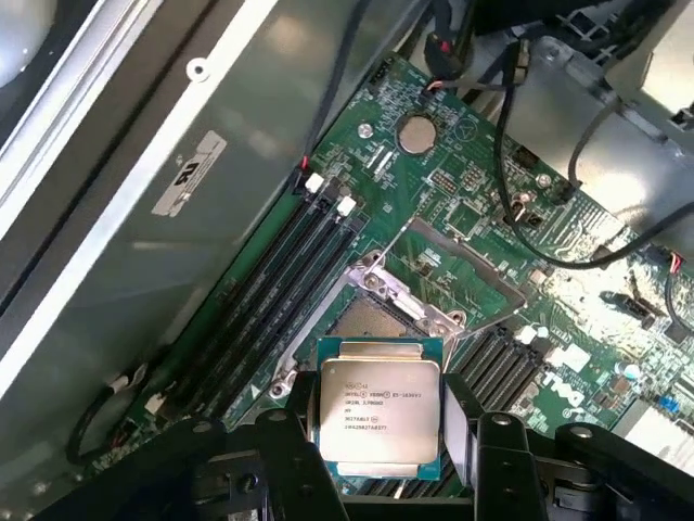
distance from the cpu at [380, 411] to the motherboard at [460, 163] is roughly fifteen centimetres
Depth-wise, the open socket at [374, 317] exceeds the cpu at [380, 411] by nine centimetres.
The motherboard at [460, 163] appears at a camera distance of twenty-three centimetres.
